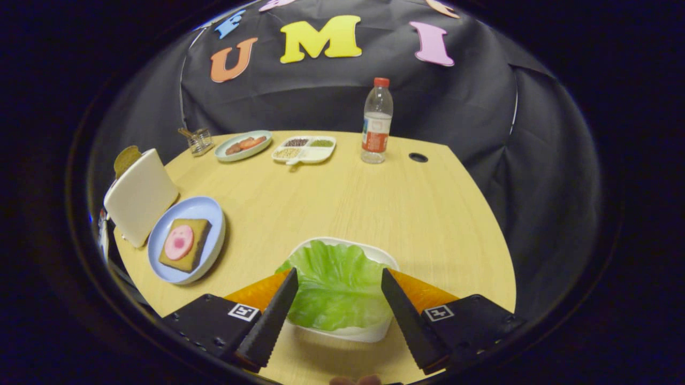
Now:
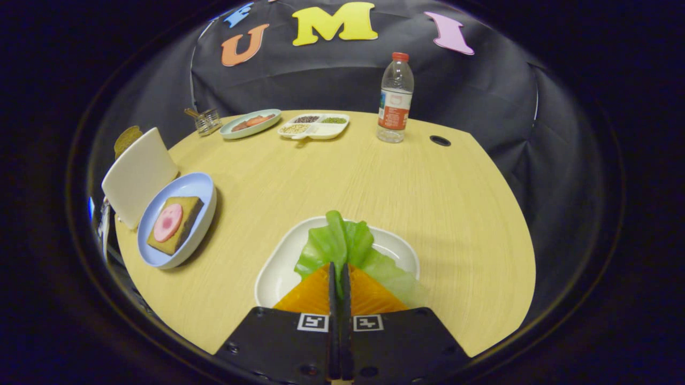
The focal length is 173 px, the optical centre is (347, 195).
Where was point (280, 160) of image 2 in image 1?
[277, 184]
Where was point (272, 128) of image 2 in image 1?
[264, 150]
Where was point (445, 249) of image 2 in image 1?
[422, 255]
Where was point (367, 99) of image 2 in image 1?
[351, 118]
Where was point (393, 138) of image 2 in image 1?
[375, 159]
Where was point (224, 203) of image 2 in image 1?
[231, 225]
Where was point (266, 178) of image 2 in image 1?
[267, 202]
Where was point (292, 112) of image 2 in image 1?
[282, 133]
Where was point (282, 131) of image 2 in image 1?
[275, 155]
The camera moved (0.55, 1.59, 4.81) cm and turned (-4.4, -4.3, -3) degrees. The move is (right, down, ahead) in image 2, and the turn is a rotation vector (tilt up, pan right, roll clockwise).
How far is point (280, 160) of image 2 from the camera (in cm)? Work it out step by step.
Match in image 1: (277, 184)
Lens distortion: too large to triangulate
Depth: about 30.8 cm
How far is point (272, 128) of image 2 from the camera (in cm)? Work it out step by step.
Match in image 1: (264, 150)
Lens distortion: too large to triangulate
Depth: about 45.1 cm
